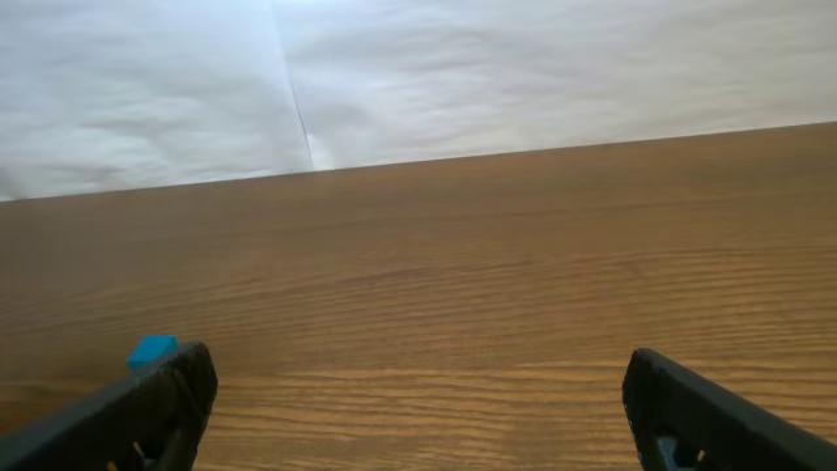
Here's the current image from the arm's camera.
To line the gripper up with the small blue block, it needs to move 211 millimetres to the left.
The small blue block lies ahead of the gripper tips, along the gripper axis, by 180 millimetres.
